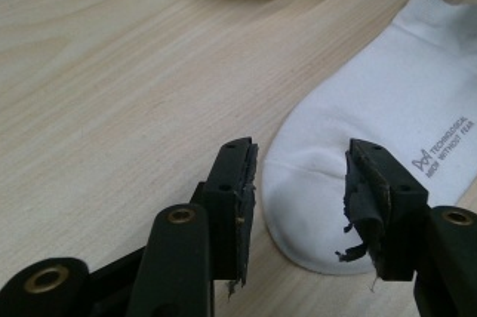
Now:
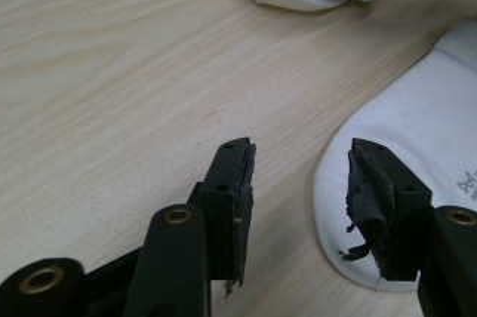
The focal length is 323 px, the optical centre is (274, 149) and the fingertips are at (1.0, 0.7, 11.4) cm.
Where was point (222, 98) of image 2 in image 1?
[169, 88]
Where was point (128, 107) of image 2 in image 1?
[69, 103]
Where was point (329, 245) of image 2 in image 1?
[280, 234]
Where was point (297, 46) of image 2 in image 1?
[248, 30]
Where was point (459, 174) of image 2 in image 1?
[415, 151]
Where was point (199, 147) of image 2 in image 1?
[145, 140]
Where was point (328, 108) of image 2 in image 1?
[280, 92]
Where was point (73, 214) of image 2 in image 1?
[11, 216]
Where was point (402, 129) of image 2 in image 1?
[355, 110]
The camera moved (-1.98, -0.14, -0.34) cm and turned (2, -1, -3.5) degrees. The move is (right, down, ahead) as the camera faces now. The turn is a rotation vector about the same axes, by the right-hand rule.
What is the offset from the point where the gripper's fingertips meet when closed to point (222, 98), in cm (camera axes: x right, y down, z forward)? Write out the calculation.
Match in image 1: (169, 88)
Lens distortion: small
Without the rotation = (169, 88) rotated by (-2, 1, 3.5) degrees = (179, 94)
Shift in x = 179 − 222 = -43 px
Pixels from centre = 179 − 274 = -95 px
Depth = (focal length × move right − pixels from centre × move ahead) ÷ shift = (323 × (-1.98) − (-95) × (-0.34)) ÷ (-43) = (-639.54 − 32.3) ÷ (-43) = -671.84 ÷ (-43) = 15.6 cm
Right of the camera = (x − centre x) × depth ÷ focal length = (222 − 274) × 15.6 ÷ 323 = -2.5 cm
Down from the camera = (y − centre y) × depth ÷ focal length = (98 − 149) × 15.6 ÷ 323 = -2.5 cm
From the fingertips = (right, down, depth) − fingertips = (-2.5, -2.5, 15.6) − (1.0, 0.7, 11.4) = (-3.5, -3.2, 4.2) cm
Between the fingers? no
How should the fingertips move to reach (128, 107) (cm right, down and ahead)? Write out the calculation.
Match in image 1: (69, 103)
Lens distortion: small
Without the rotation = (69, 103) rotated by (-2, 1, 3.5) degrees = (81, 103)
Shift in x = 81 − 128 = -47 px
Pixels from centre = 81 − 274 = -193 px
Depth = (focal length × move right − pixels from centre × move ahead) ÷ shift = (323 × (-1.98) − (-193) × (-0.34)) ÷ (-47) = (-639.54 − 65.62) ÷ (-47) = -705.16 ÷ (-47) = 15.0 cm
Right of the camera = (x − centre x) × depth ÷ focal length = (128 − 274) × 15.0 ÷ 323 = -6.8 cm
Down from the camera = (y − centre y) × depth ÷ focal length = (107 − 149) × 15.0 ÷ 323 = -2.0 cm
From the fingertips = (right, down, depth) − fingertips = (-6.8, -2.0, 15.0) − (1.0, 0.7, 11.4) = (-7.8, -2.7, 3.6) cm
Between the fingers? no
